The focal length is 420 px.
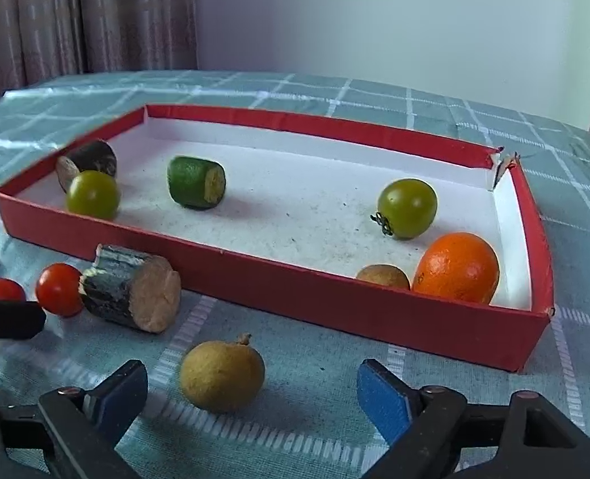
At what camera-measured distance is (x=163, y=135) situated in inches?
14.52

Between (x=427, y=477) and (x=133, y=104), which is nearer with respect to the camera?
(x=427, y=477)

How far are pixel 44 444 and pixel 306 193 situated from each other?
9.37 inches

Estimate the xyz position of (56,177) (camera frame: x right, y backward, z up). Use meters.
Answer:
(-0.173, -0.274, 0.048)

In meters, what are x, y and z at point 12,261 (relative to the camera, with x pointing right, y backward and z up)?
(-0.170, -0.216, -0.011)

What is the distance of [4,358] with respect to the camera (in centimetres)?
15.3

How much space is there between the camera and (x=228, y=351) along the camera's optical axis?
0.141m

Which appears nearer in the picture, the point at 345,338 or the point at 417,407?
the point at 417,407

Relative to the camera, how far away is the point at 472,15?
2.916 ft

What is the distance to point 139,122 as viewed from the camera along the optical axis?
36.0cm

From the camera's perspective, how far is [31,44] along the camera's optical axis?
793 millimetres

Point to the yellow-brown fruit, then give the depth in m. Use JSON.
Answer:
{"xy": [221, 374], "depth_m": 0.137}

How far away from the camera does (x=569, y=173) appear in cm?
37.7

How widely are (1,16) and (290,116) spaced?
890 millimetres

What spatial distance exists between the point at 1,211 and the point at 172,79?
0.454 m

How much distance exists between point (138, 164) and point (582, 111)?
1022mm

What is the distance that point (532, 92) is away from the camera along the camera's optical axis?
900mm

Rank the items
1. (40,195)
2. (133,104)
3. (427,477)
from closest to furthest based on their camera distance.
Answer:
(427,477) < (40,195) < (133,104)
